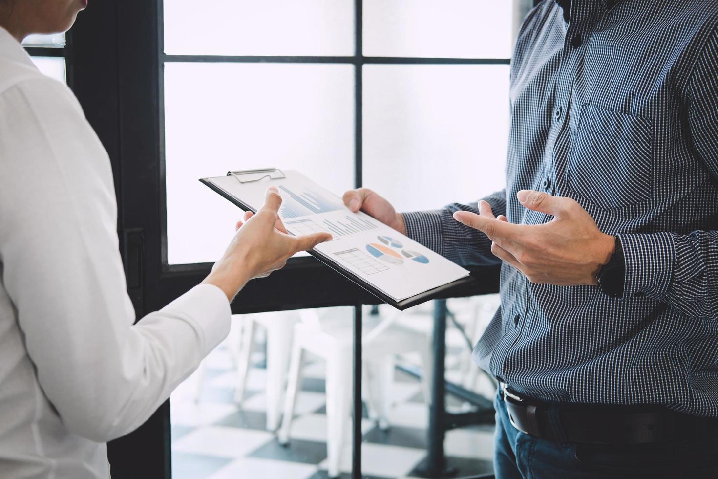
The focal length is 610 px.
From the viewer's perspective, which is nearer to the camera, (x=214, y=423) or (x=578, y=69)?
(x=578, y=69)

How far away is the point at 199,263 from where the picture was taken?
1.29 meters

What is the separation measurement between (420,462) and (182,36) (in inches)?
45.7

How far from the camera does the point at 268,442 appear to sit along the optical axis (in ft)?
4.68

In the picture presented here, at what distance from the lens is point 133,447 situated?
49.4 inches

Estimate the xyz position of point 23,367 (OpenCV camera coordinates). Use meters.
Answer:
(-0.36, 0.14, 0.65)

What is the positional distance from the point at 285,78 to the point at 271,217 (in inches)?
20.9

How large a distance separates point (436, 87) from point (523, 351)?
0.68 meters

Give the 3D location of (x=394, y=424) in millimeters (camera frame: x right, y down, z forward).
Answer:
(90, 469, 1537)

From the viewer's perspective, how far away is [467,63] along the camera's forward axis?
4.82ft

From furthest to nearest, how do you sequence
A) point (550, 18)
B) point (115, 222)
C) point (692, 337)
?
point (550, 18)
point (692, 337)
point (115, 222)

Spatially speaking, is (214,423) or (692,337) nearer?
(692,337)

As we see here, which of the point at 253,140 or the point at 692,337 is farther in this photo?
the point at 253,140

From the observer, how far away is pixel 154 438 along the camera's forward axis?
128 centimetres

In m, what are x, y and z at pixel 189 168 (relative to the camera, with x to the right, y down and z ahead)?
(-0.36, -0.15, 1.27)

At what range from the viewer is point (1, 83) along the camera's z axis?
608mm

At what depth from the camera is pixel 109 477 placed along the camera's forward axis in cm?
79

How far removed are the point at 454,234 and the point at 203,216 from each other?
540 mm

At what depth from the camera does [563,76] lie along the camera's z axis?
3.69ft

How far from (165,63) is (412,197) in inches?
24.9

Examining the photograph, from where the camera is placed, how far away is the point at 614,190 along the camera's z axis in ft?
3.36

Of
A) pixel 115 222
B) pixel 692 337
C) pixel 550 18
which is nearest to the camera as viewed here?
pixel 115 222

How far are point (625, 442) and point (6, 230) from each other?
38.0 inches
